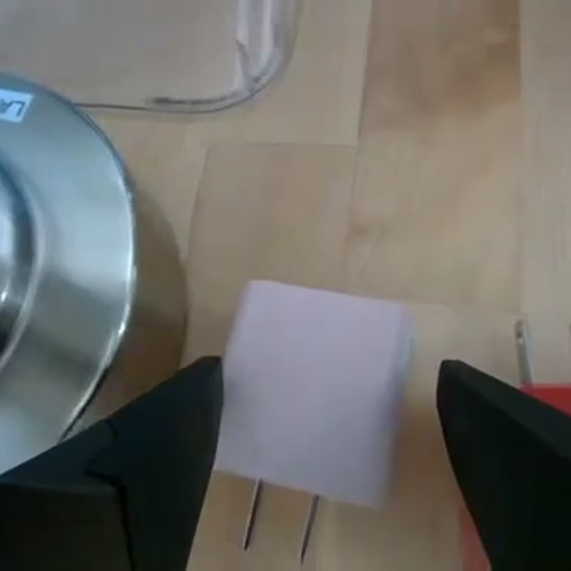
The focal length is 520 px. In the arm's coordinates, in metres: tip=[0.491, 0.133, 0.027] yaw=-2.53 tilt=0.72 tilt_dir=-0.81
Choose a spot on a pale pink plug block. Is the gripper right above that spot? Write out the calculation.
Pale pink plug block: pixel (314, 389)
Where the gripper would land: (327, 380)
Offset right in the picture ≈ -0.003 m
Offset up in the picture ≈ -0.001 m
Picture right, in the arm's axes = (cos(yaw), sin(yaw)) = (cos(-2.53), sin(-2.53)) = (-0.819, -0.574)
Picture up, in the arm's axes = (-sin(yaw), cos(yaw)) = (0.574, -0.819)
Move = offset right × picture right + offset up × picture up = -0.003 × (-0.819, -0.574) + (-0.001) × (0.574, -0.819) = (0.002, 0.003) m
New position = tip + move = (0.491, 0.133) + (0.002, 0.003) = (0.493, 0.136) m
Distance to move = √(0.002² + 0.003²) = 0.004 m
Lined up (within 0.02 m)? 0.004 < 0.02, so yes
